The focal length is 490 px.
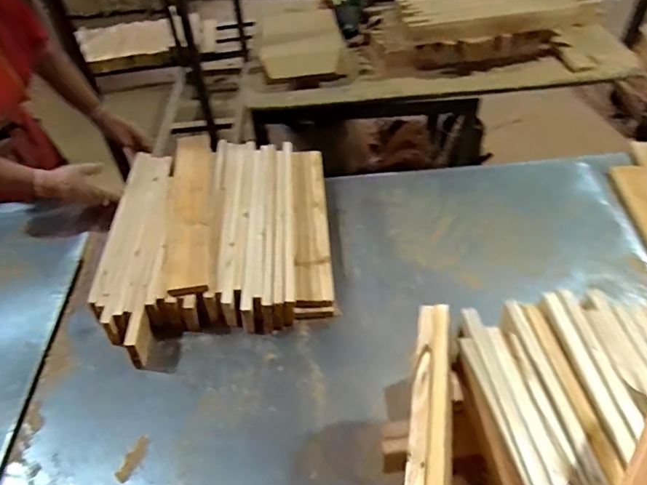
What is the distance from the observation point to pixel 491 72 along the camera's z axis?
1576mm

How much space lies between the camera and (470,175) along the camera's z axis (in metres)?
1.19

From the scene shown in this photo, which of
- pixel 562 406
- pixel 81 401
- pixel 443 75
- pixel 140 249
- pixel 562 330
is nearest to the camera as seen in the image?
pixel 562 406

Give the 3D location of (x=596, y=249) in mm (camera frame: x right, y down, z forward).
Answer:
(563, 13, 1026)

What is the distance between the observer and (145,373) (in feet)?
2.93

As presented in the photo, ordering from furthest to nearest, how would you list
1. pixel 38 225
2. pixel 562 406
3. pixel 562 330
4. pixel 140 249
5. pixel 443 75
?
pixel 443 75 → pixel 38 225 → pixel 140 249 → pixel 562 330 → pixel 562 406

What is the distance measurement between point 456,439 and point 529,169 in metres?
0.79

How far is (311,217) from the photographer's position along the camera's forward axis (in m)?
1.10

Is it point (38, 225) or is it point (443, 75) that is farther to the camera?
point (443, 75)

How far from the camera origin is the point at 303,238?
3.427 feet

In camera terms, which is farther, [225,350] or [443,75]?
[443,75]

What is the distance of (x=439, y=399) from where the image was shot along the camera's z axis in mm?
573

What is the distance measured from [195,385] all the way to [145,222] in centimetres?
38.3

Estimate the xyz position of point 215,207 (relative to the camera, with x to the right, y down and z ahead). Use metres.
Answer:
(-0.240, -0.078, 1.071)

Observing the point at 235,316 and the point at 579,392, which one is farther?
the point at 235,316

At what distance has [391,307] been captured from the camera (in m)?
0.94

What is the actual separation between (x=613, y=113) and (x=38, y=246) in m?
2.53

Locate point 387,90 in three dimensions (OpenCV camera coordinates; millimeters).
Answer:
(202, -487, 1553)

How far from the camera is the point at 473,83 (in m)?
1.58

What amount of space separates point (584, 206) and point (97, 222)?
1.17 m

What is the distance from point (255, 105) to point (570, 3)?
1008 mm

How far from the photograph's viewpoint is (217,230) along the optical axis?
102.3 centimetres

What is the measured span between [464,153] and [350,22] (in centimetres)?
64.6
